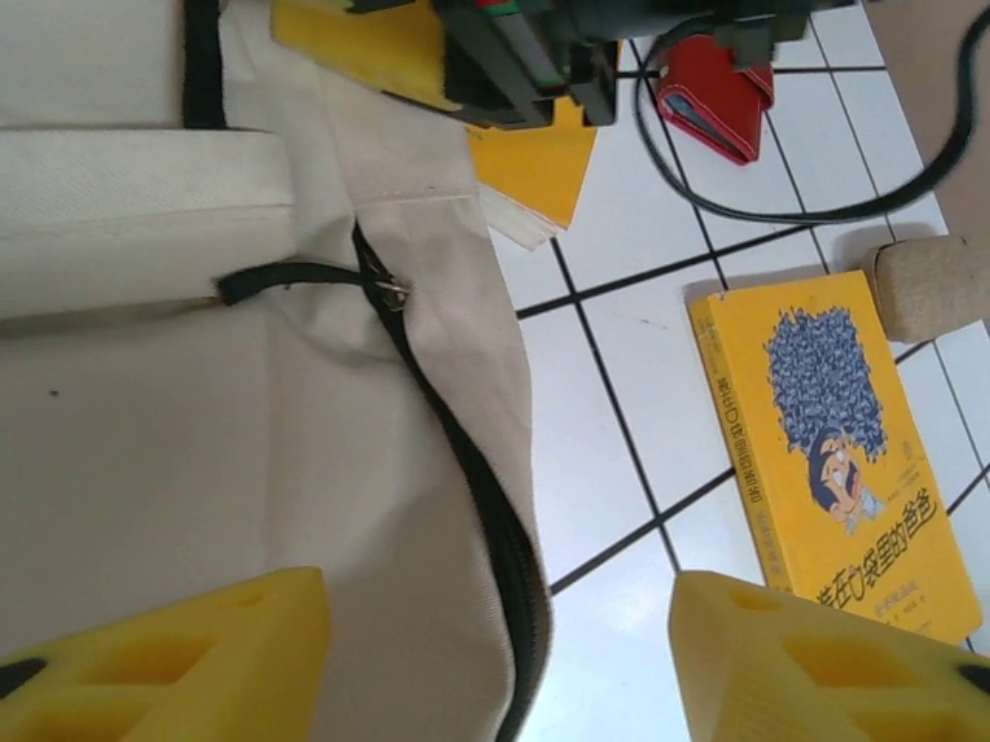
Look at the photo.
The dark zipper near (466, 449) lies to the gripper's left.
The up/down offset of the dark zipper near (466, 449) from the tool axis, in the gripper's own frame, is 37mm down.
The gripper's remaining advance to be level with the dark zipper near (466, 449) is 97mm.
